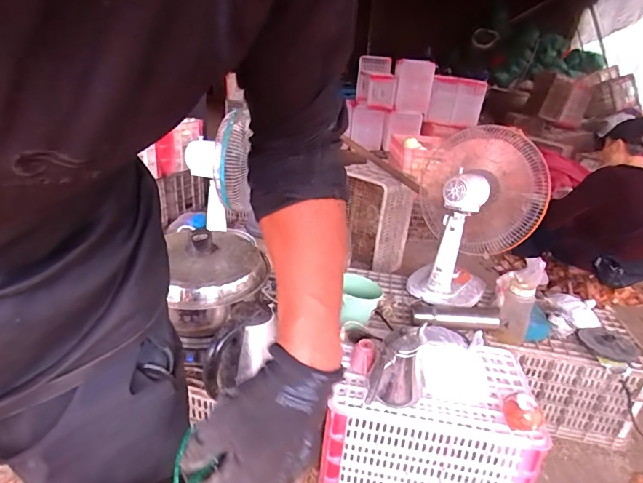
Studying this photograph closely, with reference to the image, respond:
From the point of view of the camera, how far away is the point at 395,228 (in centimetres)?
195.3

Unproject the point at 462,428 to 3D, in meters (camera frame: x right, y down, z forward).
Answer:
(0.325, 0.430, 0.954)

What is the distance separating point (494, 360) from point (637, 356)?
463 millimetres

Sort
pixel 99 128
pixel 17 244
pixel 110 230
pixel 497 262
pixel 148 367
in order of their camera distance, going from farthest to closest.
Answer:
pixel 497 262
pixel 148 367
pixel 110 230
pixel 17 244
pixel 99 128

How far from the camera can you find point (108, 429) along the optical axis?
367 mm

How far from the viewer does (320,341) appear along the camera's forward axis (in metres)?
0.315

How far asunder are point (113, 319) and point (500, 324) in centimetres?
113.5

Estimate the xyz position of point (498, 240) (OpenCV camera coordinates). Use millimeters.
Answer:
(628, -4, 1475)

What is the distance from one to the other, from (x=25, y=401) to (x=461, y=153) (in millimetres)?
1442

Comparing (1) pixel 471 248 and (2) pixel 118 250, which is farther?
(1) pixel 471 248

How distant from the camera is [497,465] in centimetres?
96.9

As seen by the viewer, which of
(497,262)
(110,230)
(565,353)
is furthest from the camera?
(497,262)

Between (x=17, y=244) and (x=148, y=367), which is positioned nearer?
(x=17, y=244)

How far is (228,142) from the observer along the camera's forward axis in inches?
48.24

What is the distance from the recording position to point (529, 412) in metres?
0.938

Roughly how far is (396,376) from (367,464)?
266mm

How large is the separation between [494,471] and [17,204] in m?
1.107

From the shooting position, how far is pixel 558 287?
217.5 centimetres

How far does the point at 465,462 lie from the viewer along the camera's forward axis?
0.979 m

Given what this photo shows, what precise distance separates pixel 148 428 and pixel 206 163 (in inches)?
38.23

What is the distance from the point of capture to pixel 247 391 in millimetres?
299

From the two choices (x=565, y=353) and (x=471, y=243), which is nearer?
(x=565, y=353)

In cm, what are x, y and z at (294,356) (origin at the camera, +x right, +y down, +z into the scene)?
(-2.0, 8.5, 30.5)
